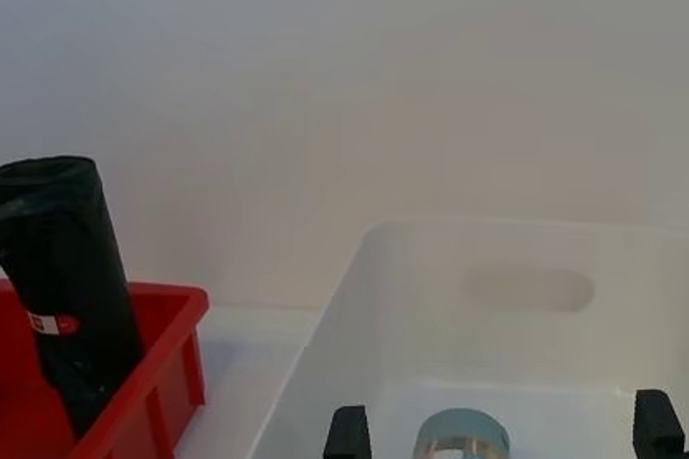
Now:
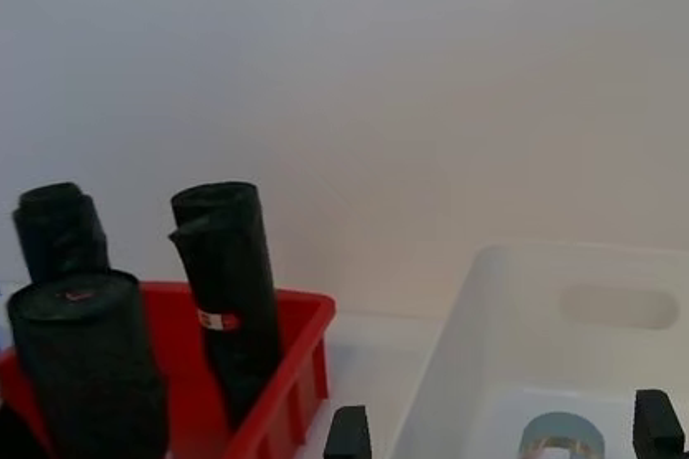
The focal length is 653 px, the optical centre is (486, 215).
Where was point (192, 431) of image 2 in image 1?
[33, 454]
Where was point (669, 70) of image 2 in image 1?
[579, 29]
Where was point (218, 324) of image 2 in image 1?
[53, 327]
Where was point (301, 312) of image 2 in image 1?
[165, 309]
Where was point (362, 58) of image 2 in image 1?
[235, 16]
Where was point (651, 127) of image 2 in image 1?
[561, 93]
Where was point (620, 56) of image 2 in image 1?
[525, 15]
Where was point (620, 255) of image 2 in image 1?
[528, 232]
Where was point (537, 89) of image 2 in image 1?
[436, 52]
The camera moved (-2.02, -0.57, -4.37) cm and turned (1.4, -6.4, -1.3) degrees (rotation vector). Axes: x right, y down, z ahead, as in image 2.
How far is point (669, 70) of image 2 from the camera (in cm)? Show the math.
Same point in image 1: (579, 29)
Lens distortion: small
With the camera's turn undone = (579, 29) rotated by (-1.4, 6.4, 1.3) degrees = (658, 45)
Shift in y = 45 - 70 = -25 px
Pixels from centre = 45 - 215 = -170 px
Depth = (focal length * move down - pixels from centre * move ahead) / shift = (653 * (-0.57) - (-170) * (-4.37)) / (-25) = (-372.21 - 742.9) / (-25) = -1115.11 / (-25) = 44.6 cm
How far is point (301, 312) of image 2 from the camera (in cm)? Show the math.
Same point in image 1: (165, 309)
Lens distortion: small
With the camera's turn undone = (165, 309) rotated by (-1.4, 6.4, 1.3) degrees = (248, 314)
Shift in x = 248 - 301 = -53 px
Pixels from centre = 248 - 486 = -238 px
Depth = (focal length * move right - pixels from centre * move ahead) / shift = (653 * (-2.02) - (-238) * (-4.37)) / (-53) = (-1319.06 - 1040.06) / (-53) = -2359.12 / (-53) = 44.5 cm
